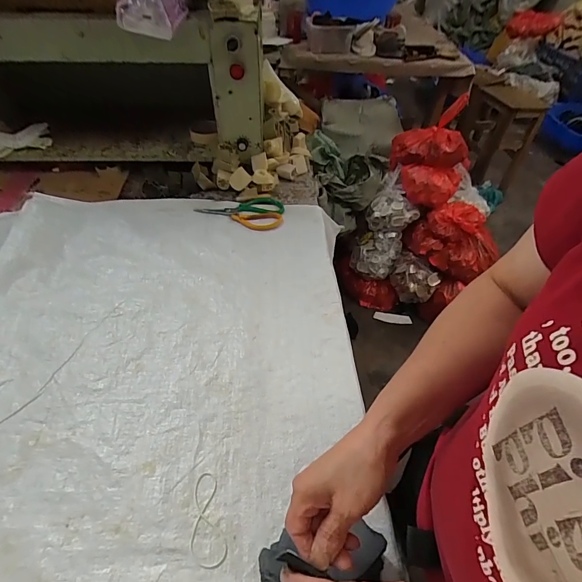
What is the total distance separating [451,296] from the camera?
1.52 metres

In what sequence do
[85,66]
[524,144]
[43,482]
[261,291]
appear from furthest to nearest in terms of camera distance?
[524,144] > [85,66] > [261,291] > [43,482]

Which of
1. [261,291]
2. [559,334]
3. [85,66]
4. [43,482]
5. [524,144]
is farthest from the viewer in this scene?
[524,144]

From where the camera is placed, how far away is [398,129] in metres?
1.72

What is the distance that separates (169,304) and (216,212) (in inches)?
10.51

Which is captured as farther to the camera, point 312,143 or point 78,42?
point 312,143

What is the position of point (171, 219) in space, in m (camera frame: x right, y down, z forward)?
(-0.256, -0.153, 0.785)

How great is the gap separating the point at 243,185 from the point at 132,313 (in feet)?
1.28

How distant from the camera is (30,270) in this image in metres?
0.67

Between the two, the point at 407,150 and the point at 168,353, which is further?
the point at 407,150

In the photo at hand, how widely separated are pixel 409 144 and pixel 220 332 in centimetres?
121.0

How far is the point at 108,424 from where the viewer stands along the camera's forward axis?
49.6 cm

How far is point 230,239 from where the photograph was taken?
75.1cm

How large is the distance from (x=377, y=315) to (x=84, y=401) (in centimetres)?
124.4

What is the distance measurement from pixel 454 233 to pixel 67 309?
129.6 centimetres

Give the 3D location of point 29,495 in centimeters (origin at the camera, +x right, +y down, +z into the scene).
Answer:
(-31.7, 24.8, 43.4)

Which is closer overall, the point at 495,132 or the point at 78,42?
the point at 78,42

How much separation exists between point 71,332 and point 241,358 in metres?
0.28

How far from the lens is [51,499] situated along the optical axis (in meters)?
0.43

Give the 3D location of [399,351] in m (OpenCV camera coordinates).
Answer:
(0.436, 0.245, 1.466)

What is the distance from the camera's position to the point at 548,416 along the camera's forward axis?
0.596 feet

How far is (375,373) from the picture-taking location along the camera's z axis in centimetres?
139.7

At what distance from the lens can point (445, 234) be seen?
55.30 inches
